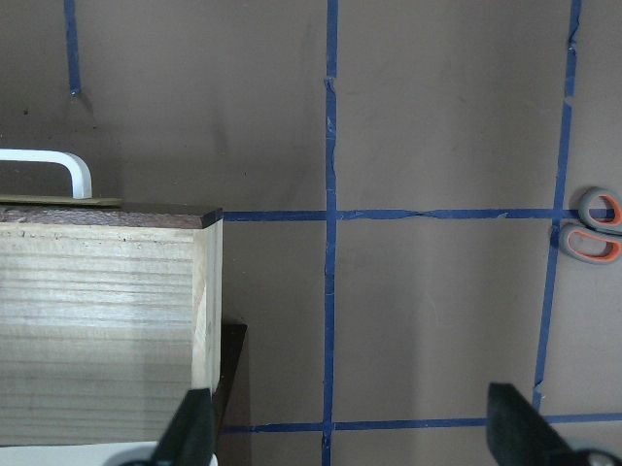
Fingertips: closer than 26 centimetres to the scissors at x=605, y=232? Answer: No
